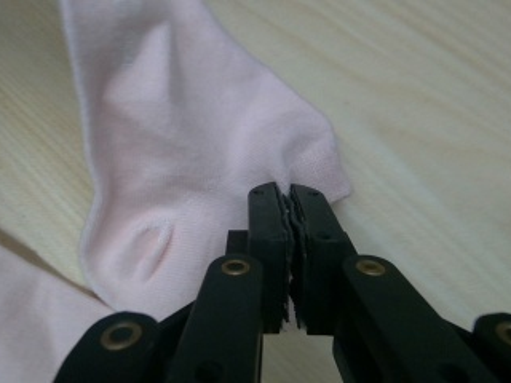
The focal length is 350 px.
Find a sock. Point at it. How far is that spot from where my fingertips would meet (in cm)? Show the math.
Where the fingertips would meet: pixel (280, 211), depth ≈ 11.2 cm
Sock: pixel (200, 130), depth ≈ 11.5 cm
Forward = object depth − fingertip depth = 11.5 − 11.2 = 0.3 cm
Right of the fingertips ≈ -2.6 cm
Down from the fingertips ≈ -2.7 cm
Total distance = √(forward² + right² + down²) = √(0.3² + (-2.6)² + (-2.7)²) = 3.8 cm
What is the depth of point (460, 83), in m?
0.14
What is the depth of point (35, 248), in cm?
12.2
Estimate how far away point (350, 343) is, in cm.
6.9
